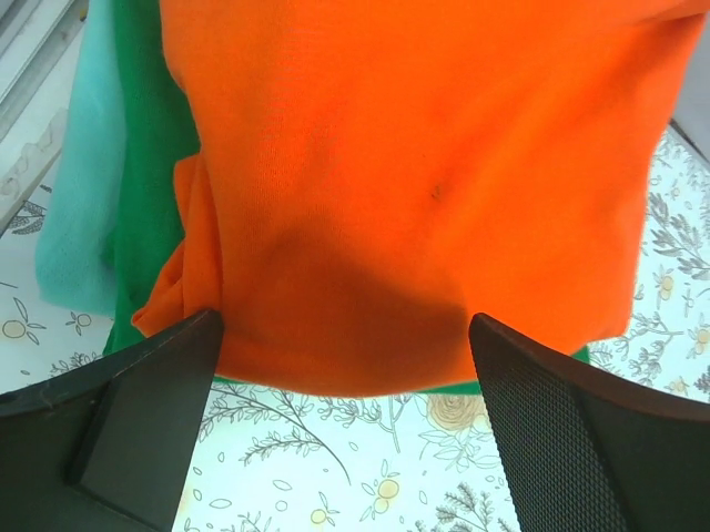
Operator: What depth would a depth sensor at the camera report for the spot at pixel (609, 385)?
Robot: Close to 3.3 inches.
Operator: Looking at this photo, what's the depth of the spot at pixel (202, 335)?
Robot: About 5.2 inches.
Operator: Could you figure out which of the spot at pixel (144, 184) and the spot at pixel (663, 171) is farther away?
Robot: It would be the spot at pixel (663, 171).
Operator: Tell me the distance from the viewpoint to the spot at pixel (67, 234).
Robot: The depth is 6.1 inches.
